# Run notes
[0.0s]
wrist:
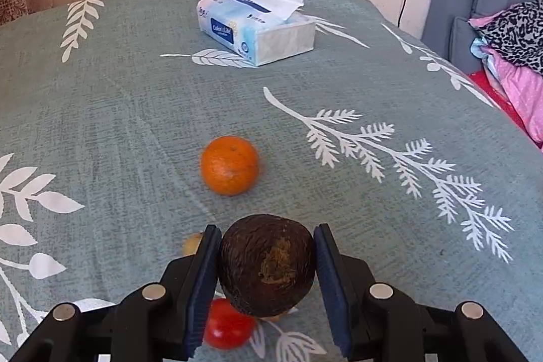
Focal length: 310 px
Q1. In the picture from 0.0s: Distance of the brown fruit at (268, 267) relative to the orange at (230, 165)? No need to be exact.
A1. 10 cm

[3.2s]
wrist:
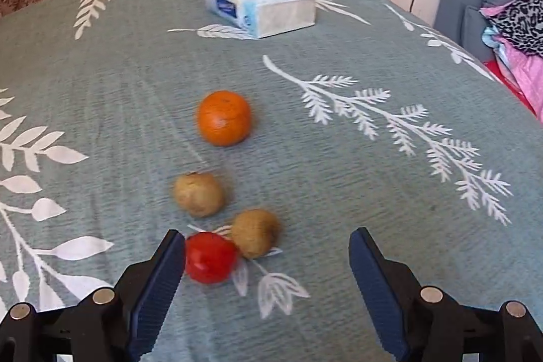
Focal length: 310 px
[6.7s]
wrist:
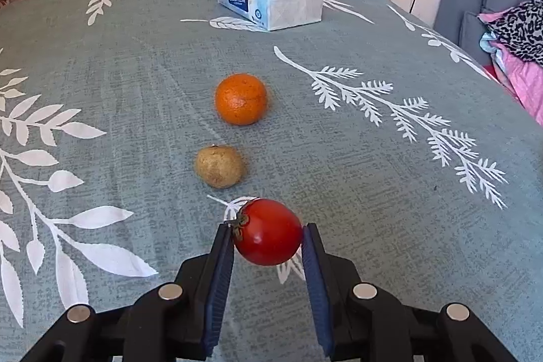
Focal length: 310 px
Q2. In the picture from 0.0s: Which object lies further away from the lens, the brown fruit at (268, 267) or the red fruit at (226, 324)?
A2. the red fruit

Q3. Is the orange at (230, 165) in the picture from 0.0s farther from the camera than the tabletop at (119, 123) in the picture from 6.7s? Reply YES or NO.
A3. NO

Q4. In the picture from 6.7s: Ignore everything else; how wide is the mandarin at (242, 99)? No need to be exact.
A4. 4 cm

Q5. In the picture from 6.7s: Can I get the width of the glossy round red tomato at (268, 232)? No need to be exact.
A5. 3 cm

